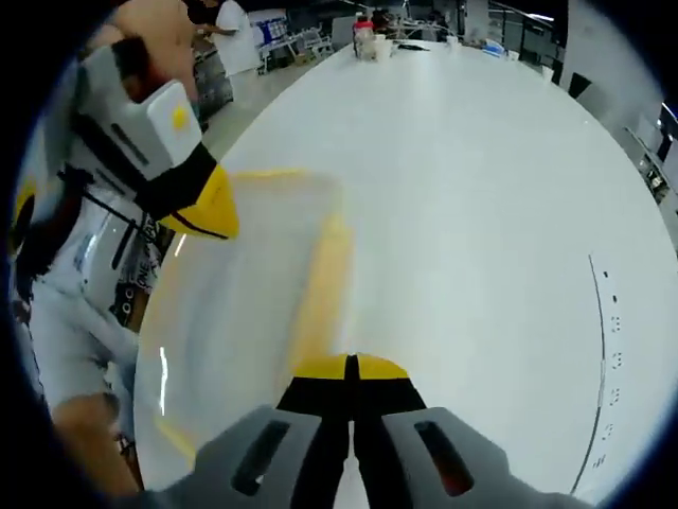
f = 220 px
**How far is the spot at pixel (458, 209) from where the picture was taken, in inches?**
8.3 inches

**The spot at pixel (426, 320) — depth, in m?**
0.167 metres

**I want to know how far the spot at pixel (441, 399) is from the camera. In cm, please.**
13.4 centimetres

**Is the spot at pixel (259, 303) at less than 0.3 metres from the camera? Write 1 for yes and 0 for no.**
1

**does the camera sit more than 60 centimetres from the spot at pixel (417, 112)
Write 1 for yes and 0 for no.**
0

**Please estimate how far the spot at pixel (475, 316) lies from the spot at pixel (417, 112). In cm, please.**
34.1 centimetres

